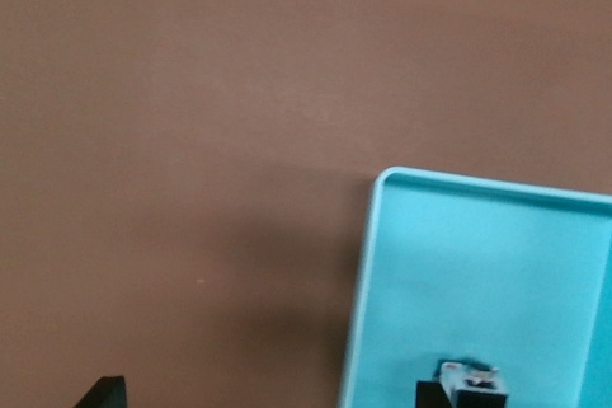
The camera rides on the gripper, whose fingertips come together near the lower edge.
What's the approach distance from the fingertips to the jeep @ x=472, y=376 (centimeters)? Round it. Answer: 24 cm
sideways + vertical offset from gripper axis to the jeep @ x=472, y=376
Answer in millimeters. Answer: right by 155 mm, down by 109 mm
